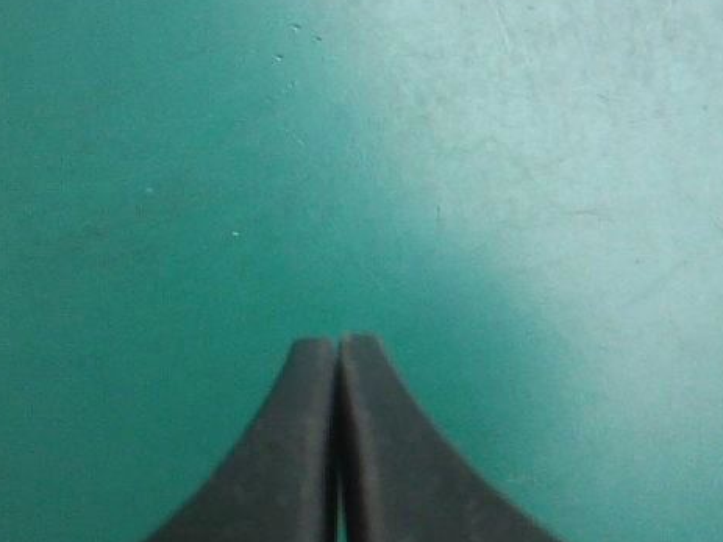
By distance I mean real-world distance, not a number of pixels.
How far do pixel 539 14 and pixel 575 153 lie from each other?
0.053 metres

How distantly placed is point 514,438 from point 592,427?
27mm

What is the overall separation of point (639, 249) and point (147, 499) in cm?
20.5

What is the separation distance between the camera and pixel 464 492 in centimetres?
7.8

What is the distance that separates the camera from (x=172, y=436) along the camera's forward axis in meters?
0.303

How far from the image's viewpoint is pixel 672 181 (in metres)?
0.274

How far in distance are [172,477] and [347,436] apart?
0.224 metres

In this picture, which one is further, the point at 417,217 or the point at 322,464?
the point at 417,217

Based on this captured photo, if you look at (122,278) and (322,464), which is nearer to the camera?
(322,464)

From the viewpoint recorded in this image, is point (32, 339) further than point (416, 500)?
Yes

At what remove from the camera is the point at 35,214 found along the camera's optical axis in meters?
0.311

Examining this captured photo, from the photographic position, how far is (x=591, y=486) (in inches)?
11.01

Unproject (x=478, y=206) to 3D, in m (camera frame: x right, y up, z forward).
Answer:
(0.043, 0.024, 0.284)

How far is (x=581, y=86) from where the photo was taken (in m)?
0.278

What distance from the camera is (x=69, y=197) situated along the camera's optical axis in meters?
0.309

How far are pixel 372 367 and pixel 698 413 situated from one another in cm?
20.5

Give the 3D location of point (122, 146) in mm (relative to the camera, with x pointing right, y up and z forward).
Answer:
(-96, 50, 305)

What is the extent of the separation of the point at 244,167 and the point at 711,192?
16.8 centimetres

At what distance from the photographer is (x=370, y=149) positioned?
0.951 feet

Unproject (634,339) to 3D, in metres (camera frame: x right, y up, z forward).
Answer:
(0.094, -0.023, 0.277)

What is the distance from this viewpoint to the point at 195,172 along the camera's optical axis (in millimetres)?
301
